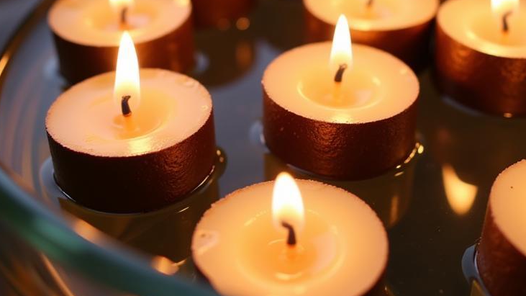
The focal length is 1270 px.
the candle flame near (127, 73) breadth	0.5 centimetres
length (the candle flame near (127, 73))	1.9 centimetres
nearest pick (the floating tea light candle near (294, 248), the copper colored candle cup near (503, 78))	The floating tea light candle
